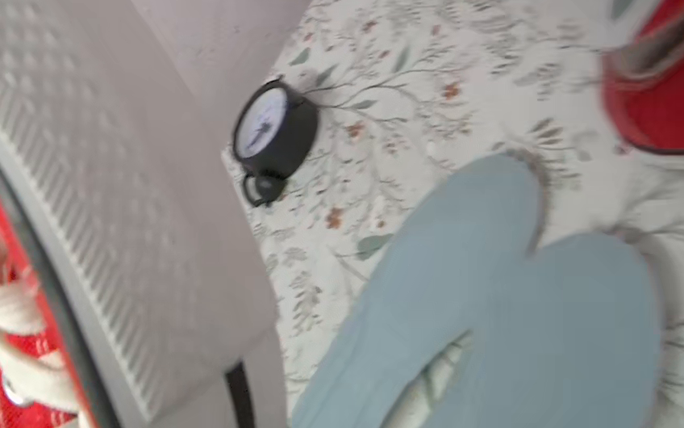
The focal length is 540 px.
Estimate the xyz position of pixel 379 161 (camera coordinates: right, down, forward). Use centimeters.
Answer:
(2.5, -4.1, 44.1)

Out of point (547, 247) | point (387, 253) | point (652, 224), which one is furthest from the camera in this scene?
point (387, 253)

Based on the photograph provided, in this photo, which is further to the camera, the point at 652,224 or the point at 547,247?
the point at 547,247

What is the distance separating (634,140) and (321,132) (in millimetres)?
277

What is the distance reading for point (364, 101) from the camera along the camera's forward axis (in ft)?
1.573

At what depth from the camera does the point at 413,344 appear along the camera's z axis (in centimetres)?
35.3

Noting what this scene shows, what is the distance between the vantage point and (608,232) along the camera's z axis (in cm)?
30.9

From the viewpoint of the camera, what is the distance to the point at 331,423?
375 millimetres

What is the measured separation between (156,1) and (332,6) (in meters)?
0.205

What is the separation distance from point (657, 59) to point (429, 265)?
0.166 metres

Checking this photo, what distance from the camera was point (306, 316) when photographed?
1.421 ft

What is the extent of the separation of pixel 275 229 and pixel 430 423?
22.2 centimetres

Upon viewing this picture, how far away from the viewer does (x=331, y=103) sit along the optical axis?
0.514 meters

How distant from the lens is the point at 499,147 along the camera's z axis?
370 mm

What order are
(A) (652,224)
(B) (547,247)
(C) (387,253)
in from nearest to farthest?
(A) (652,224) < (B) (547,247) < (C) (387,253)

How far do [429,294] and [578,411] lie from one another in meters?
0.096

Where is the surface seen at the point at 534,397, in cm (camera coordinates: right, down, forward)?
(8.9, 8.2, 30.3)

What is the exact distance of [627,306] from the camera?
0.292 m

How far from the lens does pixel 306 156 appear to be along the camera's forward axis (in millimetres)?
507

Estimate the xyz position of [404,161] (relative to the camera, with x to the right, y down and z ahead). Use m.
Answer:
(0.042, -0.038, 0.421)

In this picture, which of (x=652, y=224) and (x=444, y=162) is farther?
(x=444, y=162)

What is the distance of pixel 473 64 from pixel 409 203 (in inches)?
4.11

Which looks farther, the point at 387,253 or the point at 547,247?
the point at 387,253
